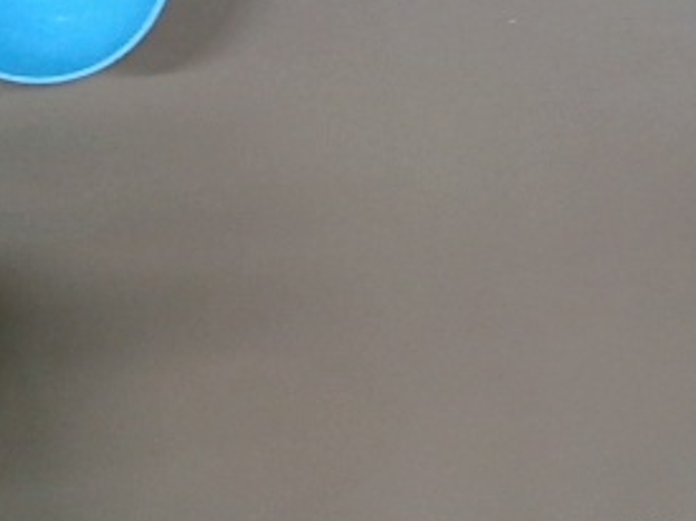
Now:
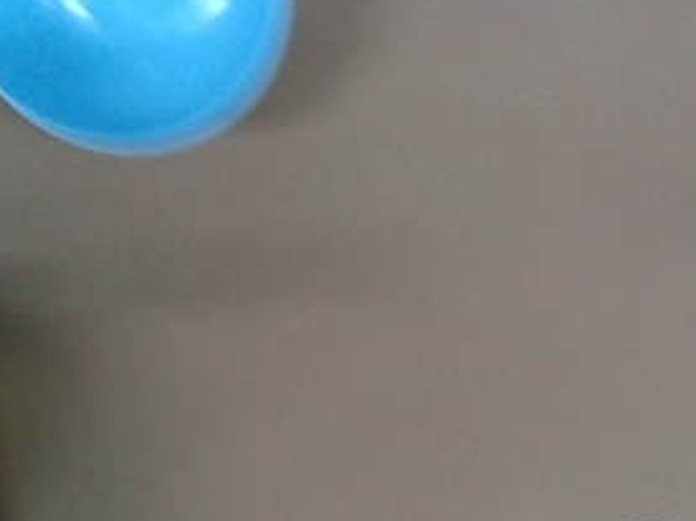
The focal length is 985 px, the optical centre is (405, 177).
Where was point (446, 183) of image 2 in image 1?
[329, 116]
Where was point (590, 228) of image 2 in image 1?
[458, 154]
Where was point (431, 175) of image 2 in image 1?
[316, 110]
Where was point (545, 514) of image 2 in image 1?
[435, 421]
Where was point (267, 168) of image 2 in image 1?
[170, 107]
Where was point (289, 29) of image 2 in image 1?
out of view
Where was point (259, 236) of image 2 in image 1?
[165, 170]
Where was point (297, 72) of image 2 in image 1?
[193, 20]
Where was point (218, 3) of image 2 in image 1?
out of view
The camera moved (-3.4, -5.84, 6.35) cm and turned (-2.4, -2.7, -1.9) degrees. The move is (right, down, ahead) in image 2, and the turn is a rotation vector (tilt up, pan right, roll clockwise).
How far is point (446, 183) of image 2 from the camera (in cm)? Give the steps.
Same point in image 1: (329, 116)
Lens distortion: small
Without the rotation = (329, 116) rotated by (2.4, 2.7, 1.9) degrees = (378, 73)
Disparity in y = 73 − 183 = -110 px
Pixels from centre = 73 − 177 = -104 px
Depth = (focal length × move down − pixels from centre × move ahead) / disparity = (985 × (-5.84) − (-104) × 6.35) / (-110) = (-5752.4 − (-660.4)) / (-110) = -5092 / (-110) = 46.3 cm
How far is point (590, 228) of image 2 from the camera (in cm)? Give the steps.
Same point in image 1: (458, 154)
Lens distortion: small
Without the rotation = (458, 154) rotated by (2.4, 2.7, 1.9) degrees = (506, 115)
Disparity in y = 115 − 228 = -113 px
Pixels from centre = 115 − 177 = -62 px
Depth = (focal length × move down − pixels from centre × move ahead) / disparity = (985 × (-5.84) − (-62) × 6.35) / (-113) = (-5752.4 − (-393.7)) / (-113) = -5358.7 / (-113) = 47.4 cm
